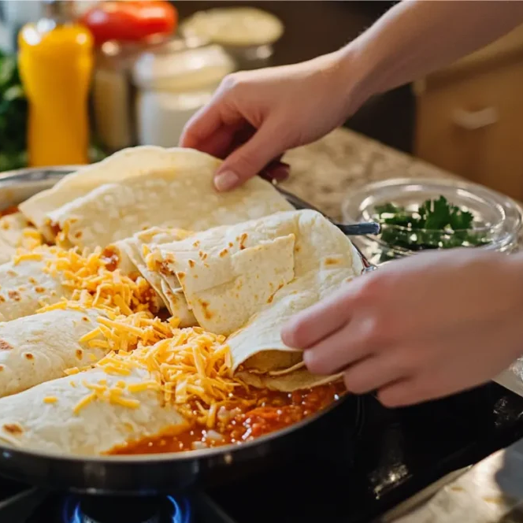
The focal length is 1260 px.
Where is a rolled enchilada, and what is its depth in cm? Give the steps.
Location: (250, 284)
Endpoints: (122, 250), (357, 275)
Size in pixels = √((357 − 122)² + (275 − 250)²) = 236 px
Real size ≈ 14.9 cm
Distance from the camera = focal length × real size ÷ size in pixels = 1260 × 14.9 ÷ 236 = 79.6 cm
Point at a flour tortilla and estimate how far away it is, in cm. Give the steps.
Location: (146, 197)
Endpoints: (20, 206), (276, 190)
Size in pixels = √((276 − 20)² + (206 − 190)²) = 256 px
Real size ≈ 18.2 cm
Distance from the camera = focal length × real size ÷ size in pixels = 1260 × 18.2 ÷ 256 = 89.6 cm
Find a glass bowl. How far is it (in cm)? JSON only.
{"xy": [417, 191], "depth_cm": 97.0}
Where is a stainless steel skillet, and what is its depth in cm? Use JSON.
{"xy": [42, 461], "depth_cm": 66.4}
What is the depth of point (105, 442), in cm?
70.6
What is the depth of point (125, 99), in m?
1.170
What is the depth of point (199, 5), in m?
1.409
